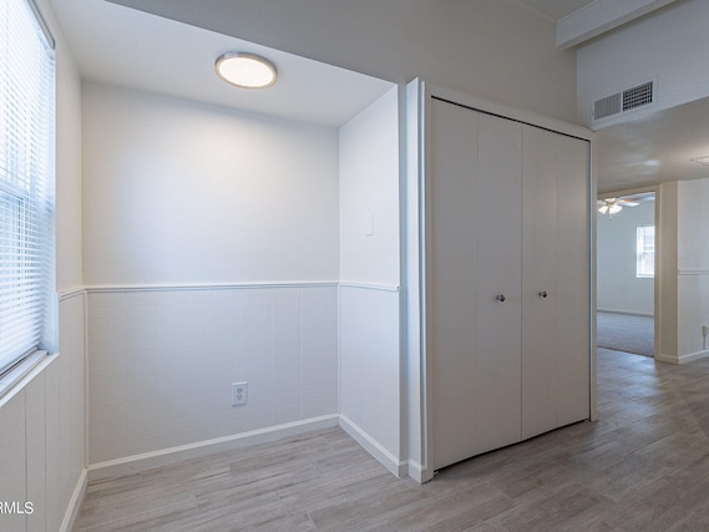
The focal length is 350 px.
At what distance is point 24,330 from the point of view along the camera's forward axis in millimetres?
1204

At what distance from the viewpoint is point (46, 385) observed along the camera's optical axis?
1.22m

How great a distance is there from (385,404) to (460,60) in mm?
2083

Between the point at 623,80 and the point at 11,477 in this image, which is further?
the point at 623,80

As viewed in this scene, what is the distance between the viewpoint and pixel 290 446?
7.28ft

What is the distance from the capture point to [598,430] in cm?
250

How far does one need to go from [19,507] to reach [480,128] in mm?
2512

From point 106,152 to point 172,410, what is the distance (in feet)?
4.87

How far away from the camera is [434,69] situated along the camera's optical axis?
2.05 meters

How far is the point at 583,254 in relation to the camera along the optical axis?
2.59 meters

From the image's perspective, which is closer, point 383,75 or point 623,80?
point 383,75

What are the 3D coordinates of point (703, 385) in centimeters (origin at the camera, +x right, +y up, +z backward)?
(327, -112, -344)

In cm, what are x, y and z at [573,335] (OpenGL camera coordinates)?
(154, -49, -255)

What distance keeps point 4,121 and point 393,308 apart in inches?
68.1

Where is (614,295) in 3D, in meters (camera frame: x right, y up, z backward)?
(6.00, -0.69, -8.39)

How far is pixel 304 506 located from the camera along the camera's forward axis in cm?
169

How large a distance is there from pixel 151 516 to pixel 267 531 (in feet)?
1.82

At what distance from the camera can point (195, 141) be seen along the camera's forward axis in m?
2.07

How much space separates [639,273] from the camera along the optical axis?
7976mm

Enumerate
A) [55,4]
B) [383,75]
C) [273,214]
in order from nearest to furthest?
[55,4], [383,75], [273,214]

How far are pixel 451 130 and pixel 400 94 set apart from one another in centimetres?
35

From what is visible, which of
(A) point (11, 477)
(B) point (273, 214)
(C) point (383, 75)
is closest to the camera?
(A) point (11, 477)
